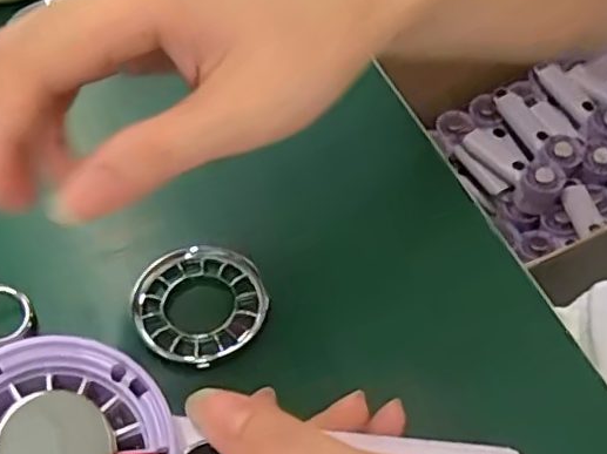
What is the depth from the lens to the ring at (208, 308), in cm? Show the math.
Edges: (130, 308), (269, 308)
True size across the line of sight ≈ 6.0 cm
Size in the image = 269 - 130 = 139 px
Focal length ≈ 680 px
Distance = focal length · true size / size in the image = 680 · 6.0 / 139 = 29.4 cm
